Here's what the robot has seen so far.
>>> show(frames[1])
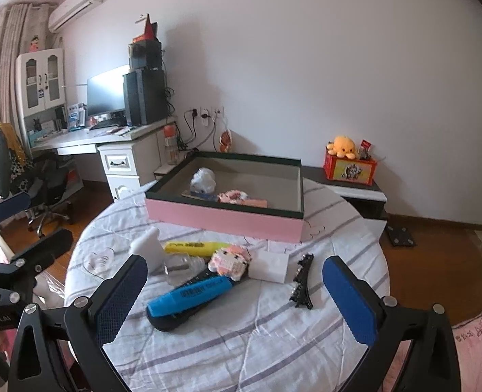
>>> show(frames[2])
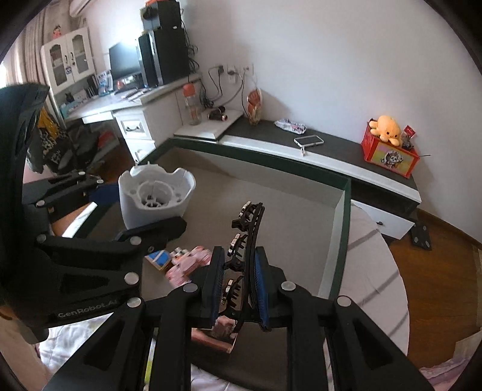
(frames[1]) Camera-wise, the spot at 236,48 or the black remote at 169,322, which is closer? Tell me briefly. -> Pretty sure it's the black remote at 169,322.
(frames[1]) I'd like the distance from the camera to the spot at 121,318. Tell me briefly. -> Roughly 6.9 cm from the viewpoint.
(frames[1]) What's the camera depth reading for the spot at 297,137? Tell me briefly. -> Somewhere near 134.4 cm.
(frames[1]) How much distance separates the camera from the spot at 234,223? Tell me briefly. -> Its depth is about 33.2 cm.
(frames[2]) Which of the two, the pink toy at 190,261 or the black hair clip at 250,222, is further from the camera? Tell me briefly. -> The pink toy is deeper.
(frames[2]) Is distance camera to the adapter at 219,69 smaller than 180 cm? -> Yes.
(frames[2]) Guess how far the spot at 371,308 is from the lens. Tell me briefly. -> Somewhere near 13.9 cm.
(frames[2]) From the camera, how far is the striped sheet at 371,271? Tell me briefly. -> 16.7 cm.
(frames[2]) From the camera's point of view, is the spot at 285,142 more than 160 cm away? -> No.
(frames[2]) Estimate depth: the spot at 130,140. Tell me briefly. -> 94.6 cm.
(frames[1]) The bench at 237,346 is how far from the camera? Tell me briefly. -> Roughly 17.8 cm.
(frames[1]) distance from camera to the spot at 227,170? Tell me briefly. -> It's 54.1 cm away.
